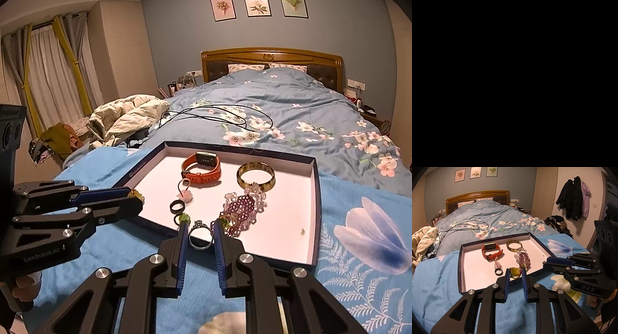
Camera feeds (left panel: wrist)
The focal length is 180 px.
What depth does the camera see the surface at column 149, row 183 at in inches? Depth: 12.2 inches.
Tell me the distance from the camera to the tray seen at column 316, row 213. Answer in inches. Maybe 7.2 inches.
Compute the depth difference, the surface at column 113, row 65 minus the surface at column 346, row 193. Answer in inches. 68.0 inches, approximately.
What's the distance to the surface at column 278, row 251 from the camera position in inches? The camera is 6.8 inches from the surface at column 278, row 251.
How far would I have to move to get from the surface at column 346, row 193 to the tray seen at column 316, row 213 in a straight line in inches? I'd say 3.9 inches.
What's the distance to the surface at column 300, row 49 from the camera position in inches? 60.5 inches.
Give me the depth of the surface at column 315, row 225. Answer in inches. Estimated at 6.6 inches.
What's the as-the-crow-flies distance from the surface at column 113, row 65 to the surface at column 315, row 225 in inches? Somewhere around 107.6 inches.
